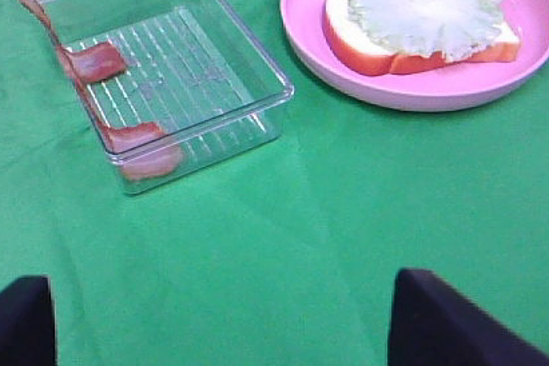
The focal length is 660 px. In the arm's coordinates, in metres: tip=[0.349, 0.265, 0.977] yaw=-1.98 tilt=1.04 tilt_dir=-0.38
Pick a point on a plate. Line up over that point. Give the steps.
Plate: at (464, 84)
Spot straight below the gripper: below the picture
Offset right in the picture: about 0.175 m
Offset up in the picture: about 0.292 m
Picture right, in the arm's axes = (cos(yaw), sin(yaw)) = (cos(-1.98), sin(-1.98)) = (-0.398, -0.917)
Picture up, in the arm's axes = (-sin(yaw), cos(yaw)) = (0.917, -0.398)
Move = offset right * picture right + offset up * picture up = 0.175 * (-0.398, -0.917) + 0.292 * (0.917, -0.398) = (0.198, -0.277) m
New position = tip + move = (0.349, 0.265) + (0.198, -0.277) = (0.547, -0.012) m
Length of the move = sqrt(0.198^2 + (-0.277)^2) = 0.340 m
Already lined up (within 0.02 m)? 0.340 >= 0.02, so no
